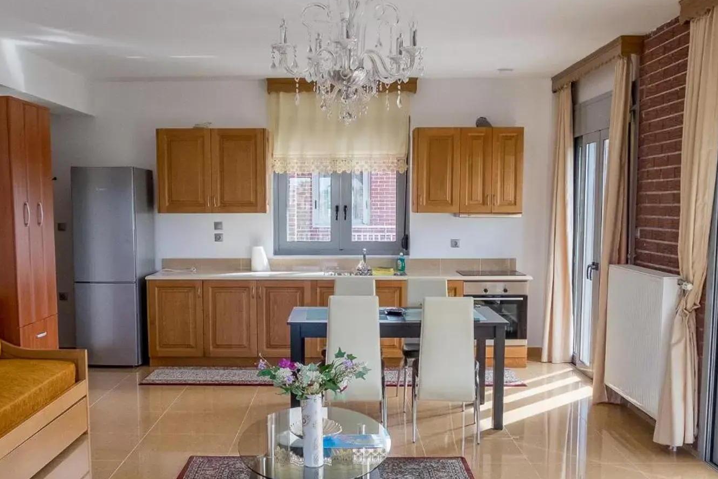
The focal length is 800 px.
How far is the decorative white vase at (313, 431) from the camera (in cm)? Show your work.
Edge pixels: (312, 394), (312, 467)
True size ~ 30.1 cm
Size in pixels = 467 - 394 = 73 px
Distance = focal length * true size / size in pixels = 800 * 30.1 / 73 = 329.9 cm
